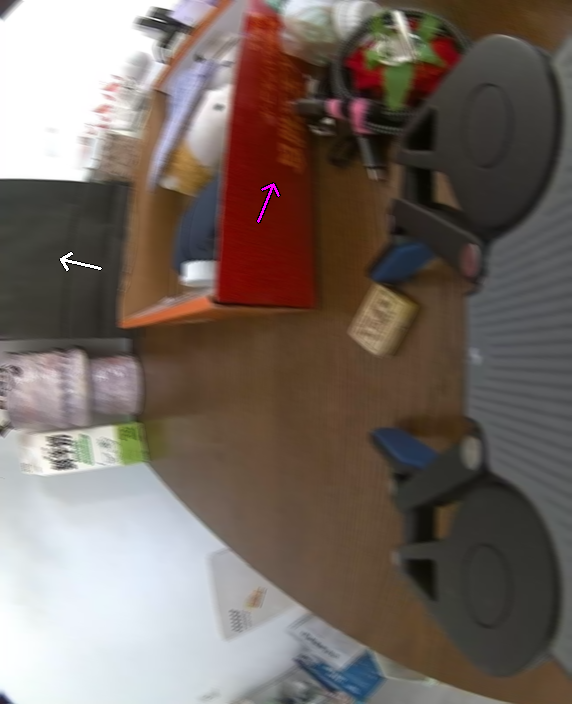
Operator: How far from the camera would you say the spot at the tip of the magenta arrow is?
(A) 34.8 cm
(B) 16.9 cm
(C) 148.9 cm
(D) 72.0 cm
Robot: B
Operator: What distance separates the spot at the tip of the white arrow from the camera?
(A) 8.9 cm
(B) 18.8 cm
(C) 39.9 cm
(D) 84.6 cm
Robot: C
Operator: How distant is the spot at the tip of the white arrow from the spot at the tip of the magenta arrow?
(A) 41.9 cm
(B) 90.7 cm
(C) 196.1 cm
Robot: A
